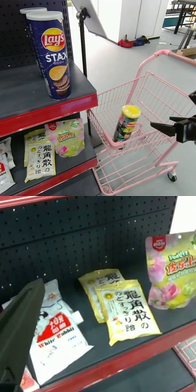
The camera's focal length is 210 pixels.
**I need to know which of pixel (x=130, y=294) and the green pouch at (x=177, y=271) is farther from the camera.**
Pixel (x=130, y=294)

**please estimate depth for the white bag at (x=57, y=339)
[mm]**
479 mm

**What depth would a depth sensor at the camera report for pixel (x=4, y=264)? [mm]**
548 mm

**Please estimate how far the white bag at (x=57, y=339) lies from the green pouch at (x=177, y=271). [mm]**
333 mm

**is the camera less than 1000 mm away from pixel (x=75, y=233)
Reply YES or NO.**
YES

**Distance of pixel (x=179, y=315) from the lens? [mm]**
551 mm

